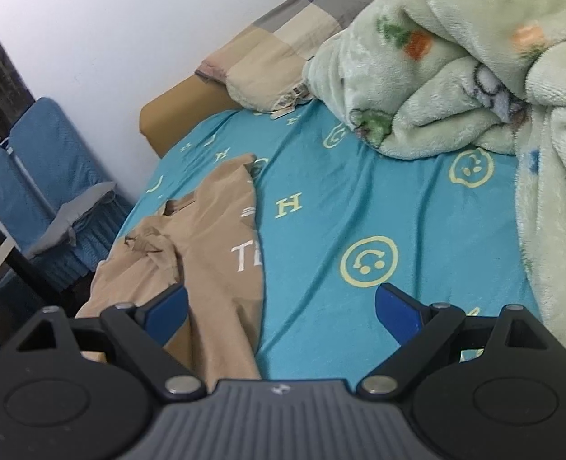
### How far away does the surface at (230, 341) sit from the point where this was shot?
33.2 centimetres

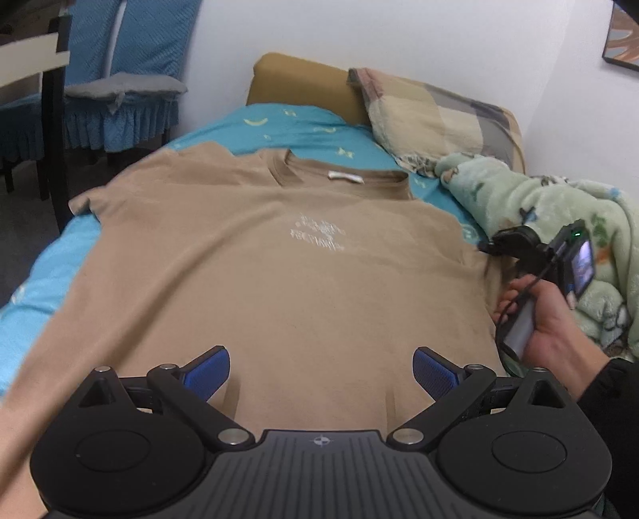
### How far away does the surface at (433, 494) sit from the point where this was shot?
4.1 centimetres

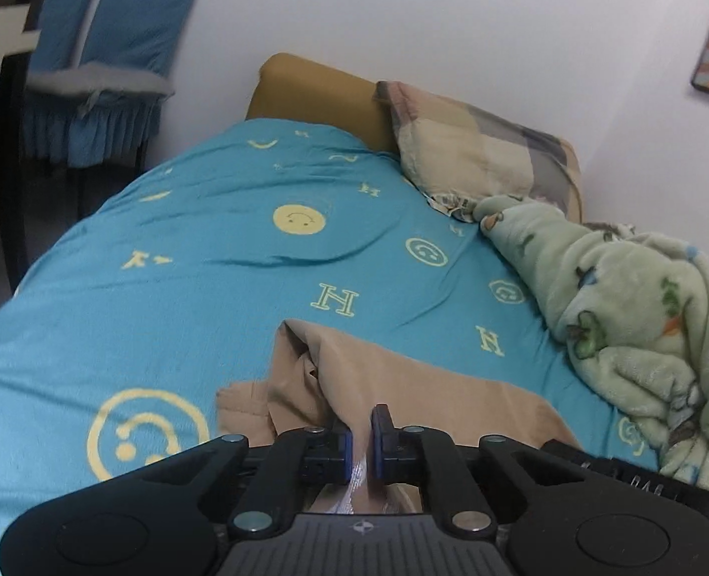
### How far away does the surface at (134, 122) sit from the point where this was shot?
82.7 centimetres

